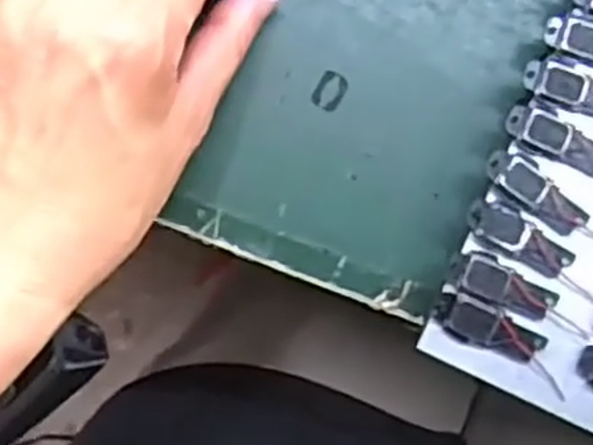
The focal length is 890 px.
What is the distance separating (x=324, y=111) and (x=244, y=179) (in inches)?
1.55

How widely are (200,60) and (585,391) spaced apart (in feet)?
0.580

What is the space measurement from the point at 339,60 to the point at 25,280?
0.452 feet

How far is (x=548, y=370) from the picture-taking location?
31.4 centimetres

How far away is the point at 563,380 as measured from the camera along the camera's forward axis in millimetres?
314

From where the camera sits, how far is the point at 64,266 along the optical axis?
278 mm

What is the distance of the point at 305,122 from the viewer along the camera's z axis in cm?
33.0

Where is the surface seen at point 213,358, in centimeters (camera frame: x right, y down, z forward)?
(-4.4, 7.1, 47.5)

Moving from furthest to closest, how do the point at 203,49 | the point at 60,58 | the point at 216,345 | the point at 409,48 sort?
the point at 216,345 > the point at 409,48 > the point at 203,49 > the point at 60,58

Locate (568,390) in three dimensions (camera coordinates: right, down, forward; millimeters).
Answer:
(96, 59, 314)

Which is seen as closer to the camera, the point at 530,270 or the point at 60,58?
the point at 60,58

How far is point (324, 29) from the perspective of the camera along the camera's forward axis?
0.329 m

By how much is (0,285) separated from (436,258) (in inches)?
6.00

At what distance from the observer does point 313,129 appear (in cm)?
33.1

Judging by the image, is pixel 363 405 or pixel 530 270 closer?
pixel 530 270

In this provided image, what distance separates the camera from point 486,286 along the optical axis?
1.017ft

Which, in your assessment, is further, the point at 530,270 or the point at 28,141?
the point at 530,270

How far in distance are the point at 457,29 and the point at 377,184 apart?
66mm

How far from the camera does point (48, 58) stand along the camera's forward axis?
25.9cm

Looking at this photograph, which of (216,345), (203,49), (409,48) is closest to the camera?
(203,49)

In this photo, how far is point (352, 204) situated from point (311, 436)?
15.9 centimetres

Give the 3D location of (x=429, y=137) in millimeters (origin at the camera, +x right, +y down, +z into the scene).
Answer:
(50, -32, 331)

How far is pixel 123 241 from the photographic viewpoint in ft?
0.929
